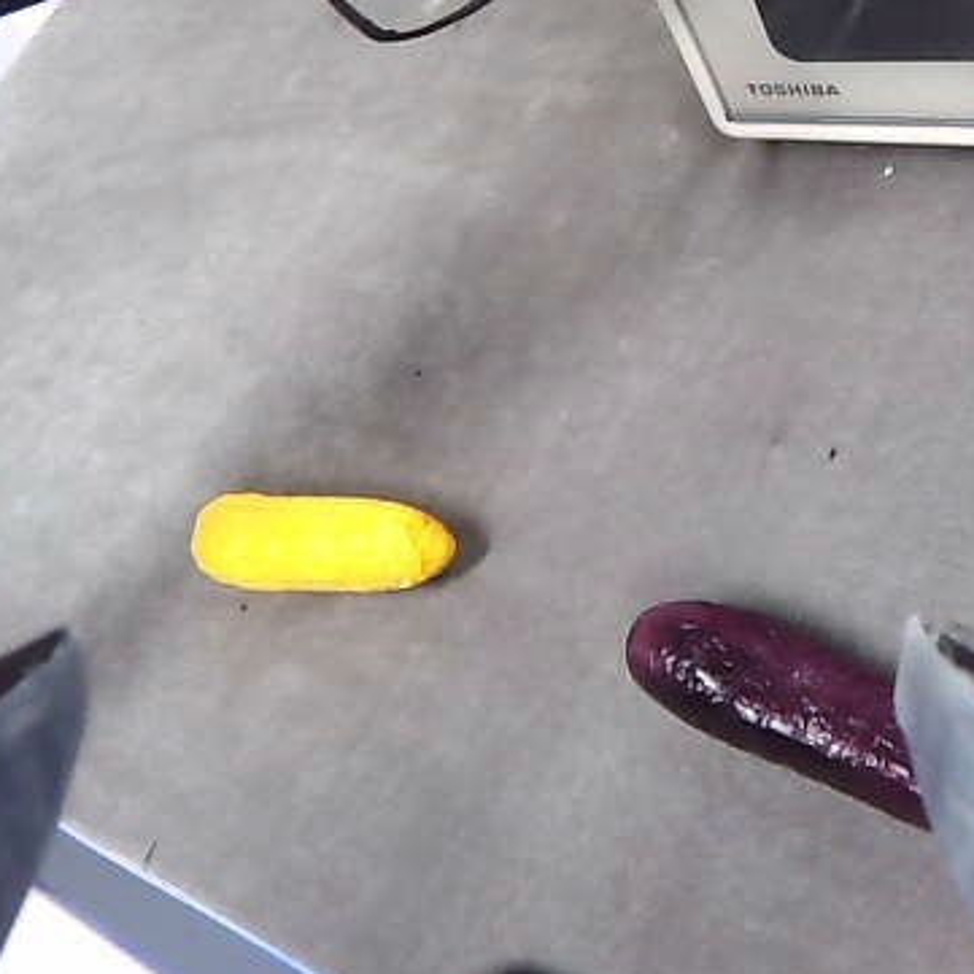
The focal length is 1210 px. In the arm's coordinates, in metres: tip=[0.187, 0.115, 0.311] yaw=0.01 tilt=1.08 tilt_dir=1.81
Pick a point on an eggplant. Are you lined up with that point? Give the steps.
Eggplant: at (781, 705)
Where the gripper would land if it went straight down: below the image
Gap right in the image ~ -0.014 m
Gap up in the image ~ 0.109 m
Image right, in the arm's axes = (cos(yaw), sin(yaw)) = (cos(0.01), sin(0.01)) = (1.000, 0.010)
Image up, in the arm's axes = (-sin(yaw), cos(yaw)) = (-0.010, 1.000)
Move = gap right * image right + gap up * image up = -0.014 * (1.000, 0.010) + 0.109 * (-0.010, 1.000) = (-0.015, 0.109) m
Target = tip + move = (0.187, 0.115) + (-0.015, 0.109) = (0.172, 0.224) m
Distance to move = sqrt((-0.015)**2 + 0.109**2) = 0.110 m
Lined up (within 0.02 m)? 0.110 >= 0.02, so no
